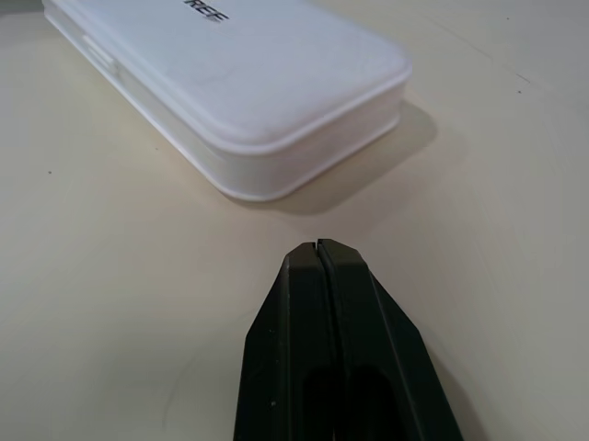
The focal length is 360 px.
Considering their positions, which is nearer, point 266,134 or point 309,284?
point 309,284

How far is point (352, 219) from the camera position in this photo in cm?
13.1

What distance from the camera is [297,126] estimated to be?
10.8 centimetres

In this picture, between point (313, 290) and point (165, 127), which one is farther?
point (165, 127)

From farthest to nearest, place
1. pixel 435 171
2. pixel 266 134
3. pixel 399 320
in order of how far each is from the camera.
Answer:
1. pixel 435 171
2. pixel 266 134
3. pixel 399 320

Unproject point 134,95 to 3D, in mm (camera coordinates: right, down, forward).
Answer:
(-65, -53, 152)

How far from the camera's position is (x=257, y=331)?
6.5 centimetres

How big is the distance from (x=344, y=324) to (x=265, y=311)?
1.6 cm

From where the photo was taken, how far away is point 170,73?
122mm

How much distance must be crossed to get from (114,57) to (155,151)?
3.9 cm

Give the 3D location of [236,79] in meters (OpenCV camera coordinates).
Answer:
(-0.018, -0.047, 0.120)

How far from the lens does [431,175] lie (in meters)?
0.15

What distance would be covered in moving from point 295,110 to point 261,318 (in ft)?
0.22

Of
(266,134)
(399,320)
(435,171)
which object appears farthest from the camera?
(435,171)

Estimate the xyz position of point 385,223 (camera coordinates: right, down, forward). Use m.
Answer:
(0.034, 0.001, 0.130)

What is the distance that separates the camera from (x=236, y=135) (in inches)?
4.11

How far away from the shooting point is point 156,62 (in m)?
0.13

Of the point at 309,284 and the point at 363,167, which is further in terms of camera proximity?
the point at 363,167

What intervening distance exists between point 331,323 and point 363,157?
10.3 cm

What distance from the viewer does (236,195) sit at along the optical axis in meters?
0.13

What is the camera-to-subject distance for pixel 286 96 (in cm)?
11.6

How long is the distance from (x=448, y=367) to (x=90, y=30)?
18.0 centimetres

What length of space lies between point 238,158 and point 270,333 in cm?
6.0
